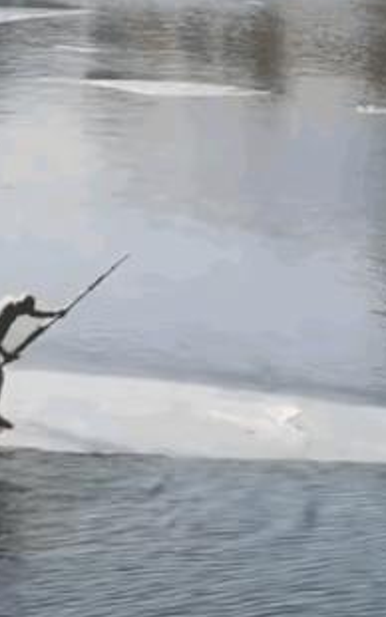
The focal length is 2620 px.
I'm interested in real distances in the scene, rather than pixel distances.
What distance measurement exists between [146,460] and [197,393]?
178cm

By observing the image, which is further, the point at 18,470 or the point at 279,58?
the point at 279,58

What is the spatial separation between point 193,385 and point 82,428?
1588mm

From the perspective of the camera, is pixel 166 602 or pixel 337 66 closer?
pixel 166 602

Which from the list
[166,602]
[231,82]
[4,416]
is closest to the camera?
[166,602]

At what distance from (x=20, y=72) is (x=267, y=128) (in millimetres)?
5130

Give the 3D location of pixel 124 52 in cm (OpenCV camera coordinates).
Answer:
(-107, -400, 4110)

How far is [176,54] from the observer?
4121 cm

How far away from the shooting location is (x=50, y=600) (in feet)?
54.0

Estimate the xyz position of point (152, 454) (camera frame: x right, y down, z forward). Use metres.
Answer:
(-0.30, 1.08, 19.40)

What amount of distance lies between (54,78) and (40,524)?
2047cm

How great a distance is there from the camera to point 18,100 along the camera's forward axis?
116 ft

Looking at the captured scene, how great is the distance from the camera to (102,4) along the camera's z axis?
48176 millimetres

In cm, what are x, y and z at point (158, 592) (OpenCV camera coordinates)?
(-22, 180, 1663)

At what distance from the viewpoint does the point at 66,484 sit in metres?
18.6

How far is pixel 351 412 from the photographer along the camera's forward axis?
20635mm

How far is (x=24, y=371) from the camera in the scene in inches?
835

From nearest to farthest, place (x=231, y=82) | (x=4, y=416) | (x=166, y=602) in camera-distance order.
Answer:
(x=166, y=602) → (x=4, y=416) → (x=231, y=82)

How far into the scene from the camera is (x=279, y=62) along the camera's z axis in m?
41.2

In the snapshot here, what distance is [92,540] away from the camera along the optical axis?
17.5 m

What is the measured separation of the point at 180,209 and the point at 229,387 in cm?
753

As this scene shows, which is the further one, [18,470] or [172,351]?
[172,351]

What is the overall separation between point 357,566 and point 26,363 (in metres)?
5.00
